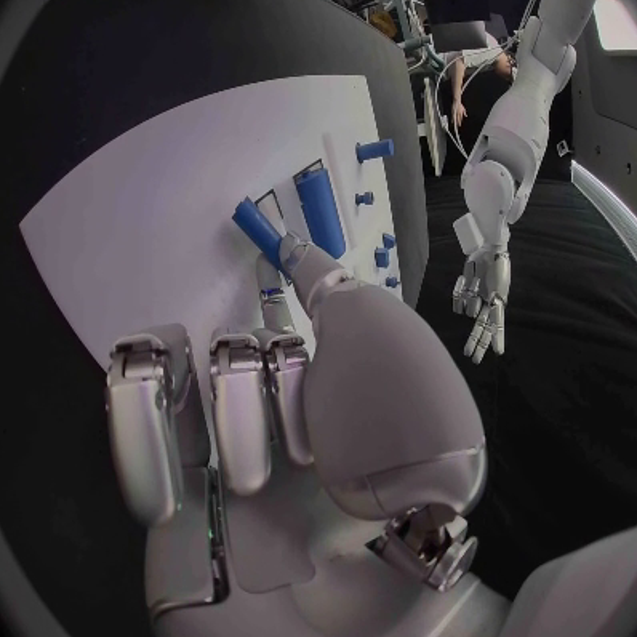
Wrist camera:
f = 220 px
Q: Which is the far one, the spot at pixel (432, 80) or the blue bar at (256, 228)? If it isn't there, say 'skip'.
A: The spot at pixel (432, 80).
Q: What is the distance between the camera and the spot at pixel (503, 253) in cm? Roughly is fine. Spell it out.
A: Twenty-six centimetres.
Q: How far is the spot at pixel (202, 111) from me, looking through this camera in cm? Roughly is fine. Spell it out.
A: Ten centimetres.
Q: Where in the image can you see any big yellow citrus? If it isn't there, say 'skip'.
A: skip
